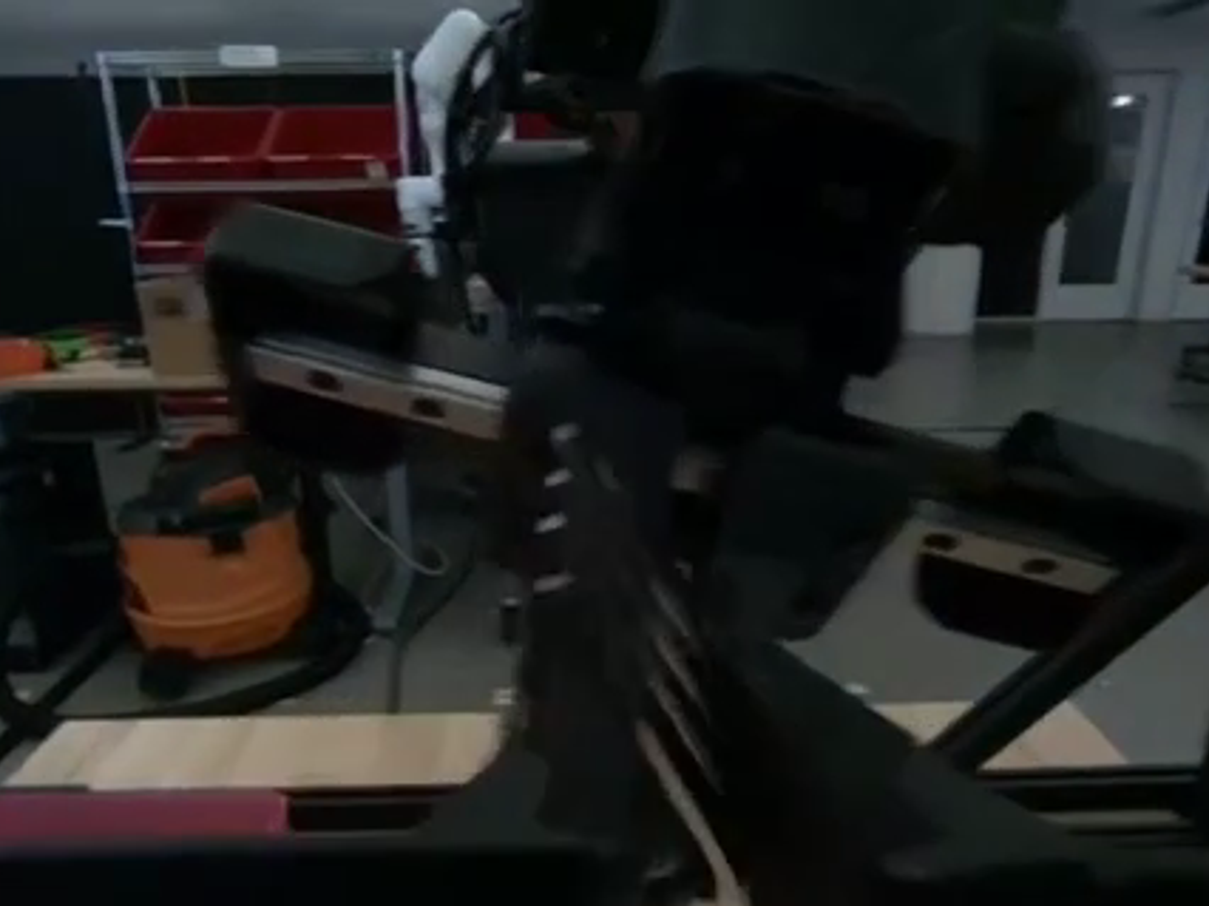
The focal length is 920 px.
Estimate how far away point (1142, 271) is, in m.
5.207
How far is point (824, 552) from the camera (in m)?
0.156
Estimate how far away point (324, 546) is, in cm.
259.6
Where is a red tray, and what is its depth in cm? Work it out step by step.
Location: (200, 143)
Endpoints: (131, 144), (265, 144)
Apparent span = 265 − 131 = 134 px
Actual span ≈ 54.4 cm
Depth = focal length × actual span / apparent span = 920 × 54.4 / 134 = 373.5 cm
